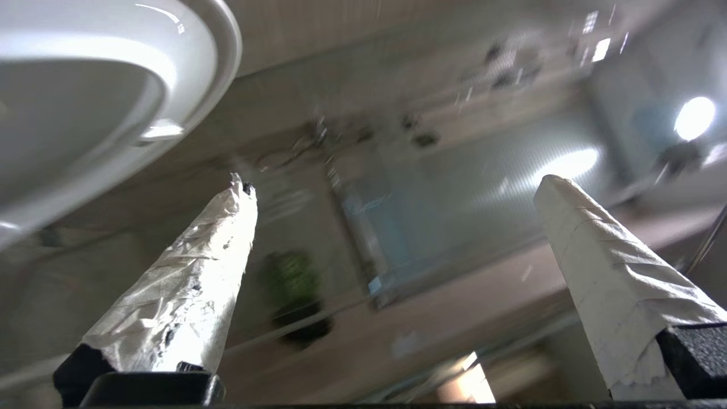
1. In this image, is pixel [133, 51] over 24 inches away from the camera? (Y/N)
N
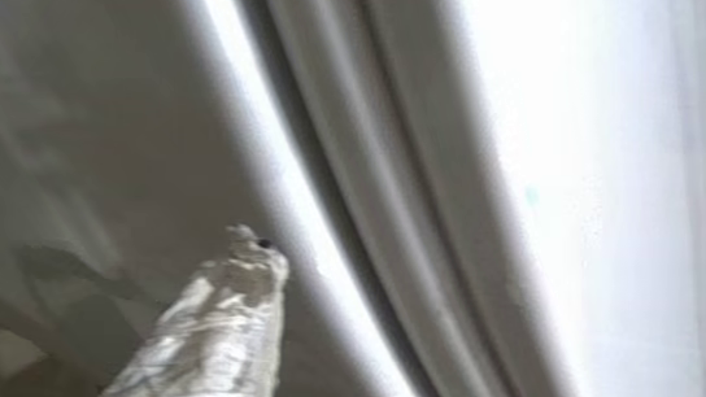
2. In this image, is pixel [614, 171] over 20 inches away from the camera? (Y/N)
N
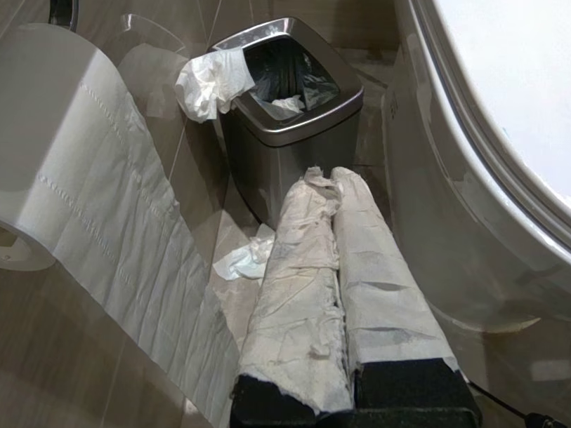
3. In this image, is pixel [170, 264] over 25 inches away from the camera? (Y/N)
N
